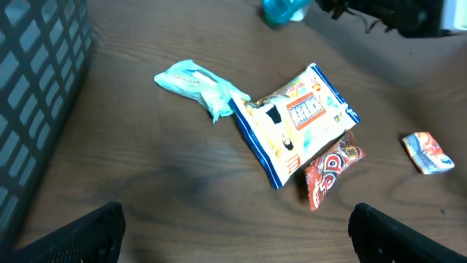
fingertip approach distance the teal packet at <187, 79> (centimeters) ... 27.0
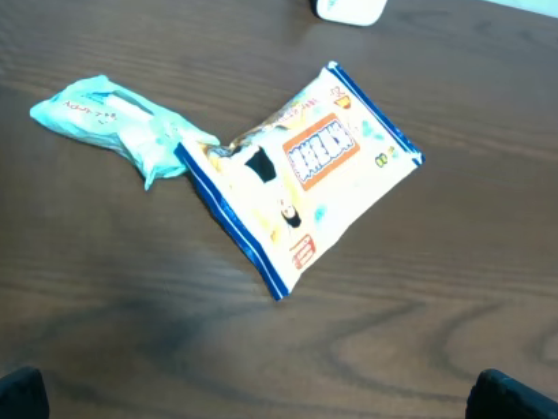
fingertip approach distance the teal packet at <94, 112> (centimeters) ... 27.3
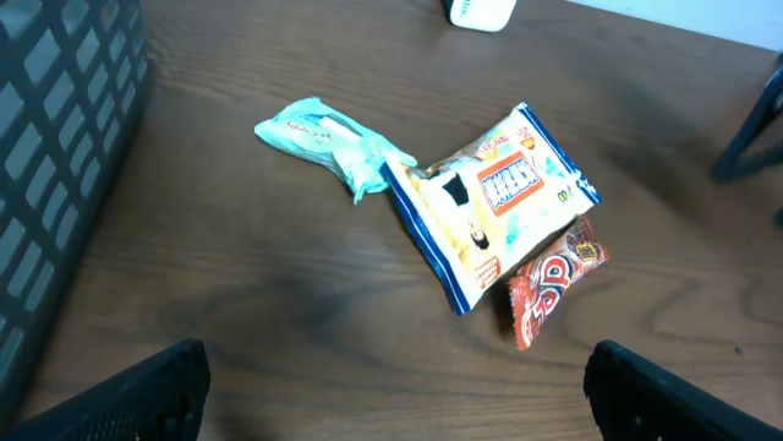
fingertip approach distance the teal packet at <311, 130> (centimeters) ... 27.0
